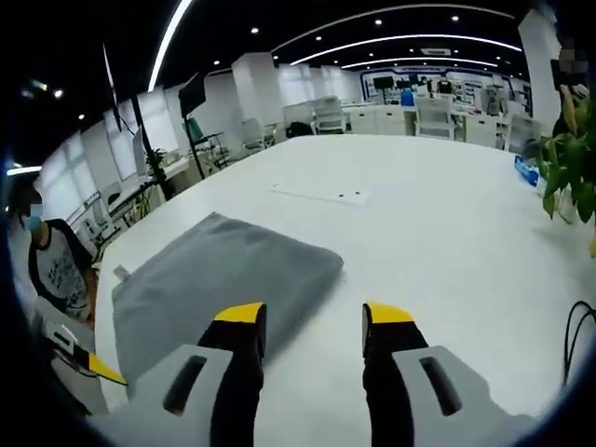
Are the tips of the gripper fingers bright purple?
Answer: No, they are yellow.
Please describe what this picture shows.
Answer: A gripper with two fingers is over a white table with a grey cloth on it, in an office with desks, chairs, a plant and a person wearing a face mask at the left.
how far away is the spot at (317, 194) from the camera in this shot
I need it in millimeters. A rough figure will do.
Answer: 417
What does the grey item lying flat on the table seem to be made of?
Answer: Fabric
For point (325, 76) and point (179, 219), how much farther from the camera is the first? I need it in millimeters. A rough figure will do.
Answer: 5020
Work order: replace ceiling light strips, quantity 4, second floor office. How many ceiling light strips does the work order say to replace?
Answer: 4 light strips
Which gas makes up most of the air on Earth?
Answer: Nitrogen
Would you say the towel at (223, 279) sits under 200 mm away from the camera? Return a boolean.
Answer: False
